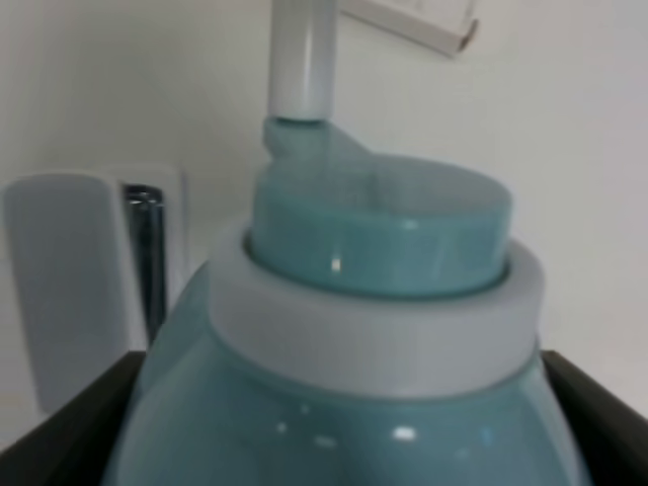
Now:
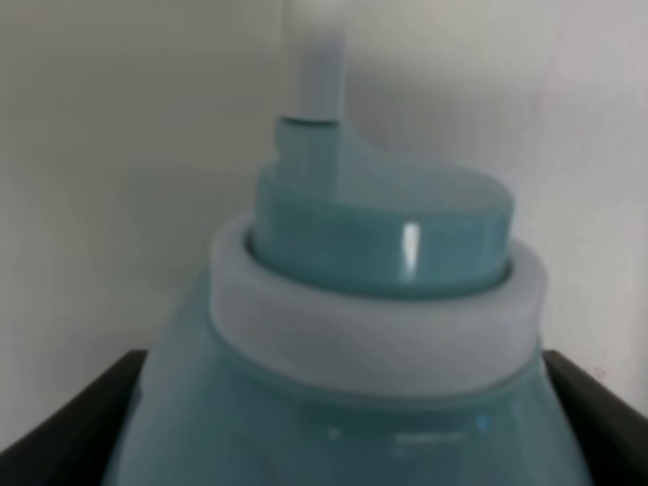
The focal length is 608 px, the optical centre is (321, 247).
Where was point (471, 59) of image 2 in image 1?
out of view
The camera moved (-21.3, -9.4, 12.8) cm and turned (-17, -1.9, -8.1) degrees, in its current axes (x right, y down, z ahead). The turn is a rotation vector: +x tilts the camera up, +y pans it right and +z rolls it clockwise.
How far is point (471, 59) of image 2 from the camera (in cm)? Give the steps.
Same point in image 1: out of view, so can't triangulate
Depth by eye ≈ 15.9 cm
